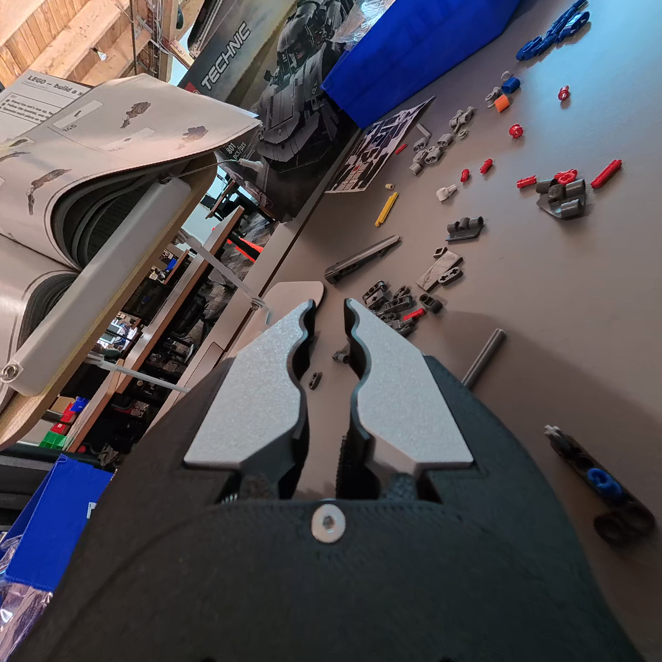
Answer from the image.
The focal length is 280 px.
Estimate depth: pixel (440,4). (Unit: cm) 31.7 cm
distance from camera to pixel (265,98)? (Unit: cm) 48.4 cm
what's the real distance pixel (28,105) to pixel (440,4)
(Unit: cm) 48.4 cm
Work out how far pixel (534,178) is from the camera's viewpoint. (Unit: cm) 17.7 cm
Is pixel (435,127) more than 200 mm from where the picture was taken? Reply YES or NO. YES
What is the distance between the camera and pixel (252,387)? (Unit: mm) 82 mm
